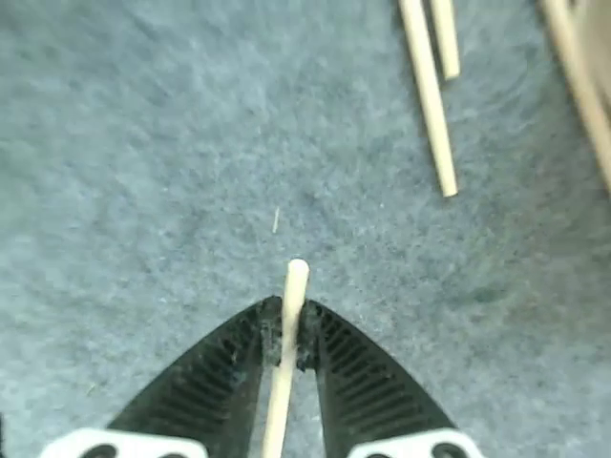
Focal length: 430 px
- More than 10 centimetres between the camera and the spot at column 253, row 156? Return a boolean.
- true
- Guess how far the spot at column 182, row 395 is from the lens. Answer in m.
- ~0.089 metres
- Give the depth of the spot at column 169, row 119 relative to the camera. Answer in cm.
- ~13.9 centimetres
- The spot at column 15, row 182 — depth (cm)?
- ~14.5 centimetres
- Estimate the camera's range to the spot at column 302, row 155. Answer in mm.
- ~140 millimetres
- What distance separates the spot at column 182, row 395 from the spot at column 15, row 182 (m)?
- ~0.106 metres
